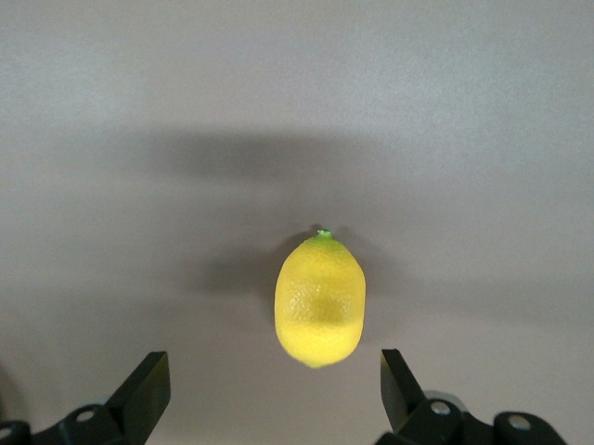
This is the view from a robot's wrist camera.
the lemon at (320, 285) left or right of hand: Right
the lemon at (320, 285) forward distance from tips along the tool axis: 0.07 m
